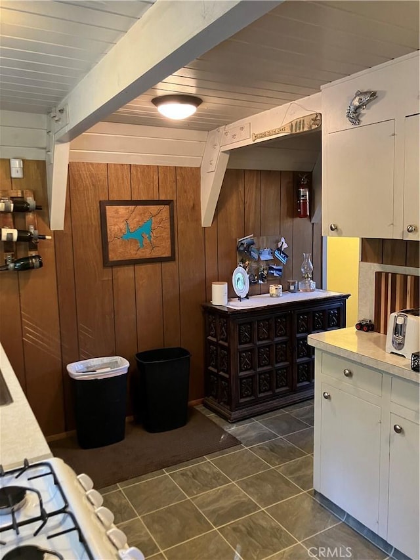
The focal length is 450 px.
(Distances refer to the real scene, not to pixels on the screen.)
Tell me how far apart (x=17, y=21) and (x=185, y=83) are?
890 millimetres

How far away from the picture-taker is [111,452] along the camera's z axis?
304 centimetres

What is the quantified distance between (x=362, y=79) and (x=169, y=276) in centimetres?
203

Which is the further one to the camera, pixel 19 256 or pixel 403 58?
pixel 19 256

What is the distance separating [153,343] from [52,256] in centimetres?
104

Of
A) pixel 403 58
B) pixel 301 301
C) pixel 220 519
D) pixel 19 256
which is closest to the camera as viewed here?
pixel 403 58

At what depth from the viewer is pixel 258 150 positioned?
148 inches

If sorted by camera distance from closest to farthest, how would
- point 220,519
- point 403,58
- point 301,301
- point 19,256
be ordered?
point 403,58 < point 220,519 < point 19,256 < point 301,301

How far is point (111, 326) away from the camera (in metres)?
3.39

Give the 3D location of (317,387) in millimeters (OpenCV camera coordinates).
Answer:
(577, 576, 2406)

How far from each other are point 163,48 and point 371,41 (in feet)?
3.06

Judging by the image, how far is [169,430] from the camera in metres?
3.32

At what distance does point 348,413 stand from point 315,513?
0.59 meters

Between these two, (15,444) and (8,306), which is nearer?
(15,444)

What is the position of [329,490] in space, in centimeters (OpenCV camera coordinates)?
(63, 111, 238)

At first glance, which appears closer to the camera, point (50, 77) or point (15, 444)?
point (15, 444)

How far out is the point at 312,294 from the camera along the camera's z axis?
396cm

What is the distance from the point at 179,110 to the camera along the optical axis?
99.2 inches

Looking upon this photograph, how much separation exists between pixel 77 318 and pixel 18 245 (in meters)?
0.66

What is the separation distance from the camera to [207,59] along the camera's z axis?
75.1 inches

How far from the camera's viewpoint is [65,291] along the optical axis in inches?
126

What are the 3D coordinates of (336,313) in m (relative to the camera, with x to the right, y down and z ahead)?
(1.11, 0.29, 3.95)

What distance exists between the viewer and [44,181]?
3027 millimetres
